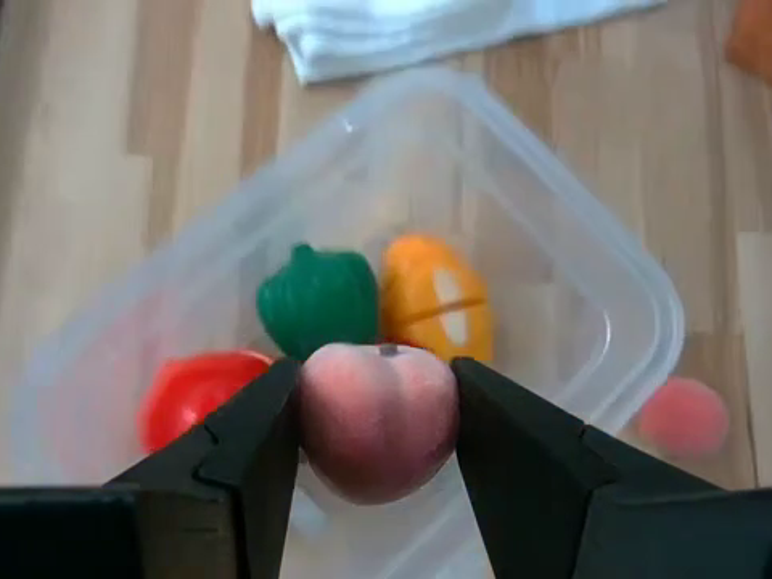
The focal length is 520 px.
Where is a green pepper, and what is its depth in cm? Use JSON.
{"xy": [320, 295], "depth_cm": 19.1}
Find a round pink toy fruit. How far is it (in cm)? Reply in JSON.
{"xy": [377, 388], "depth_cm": 9.0}
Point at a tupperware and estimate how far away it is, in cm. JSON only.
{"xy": [423, 161], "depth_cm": 24.7}
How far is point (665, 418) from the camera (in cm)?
20.9
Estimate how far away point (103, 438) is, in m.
0.217
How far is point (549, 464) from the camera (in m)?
0.066
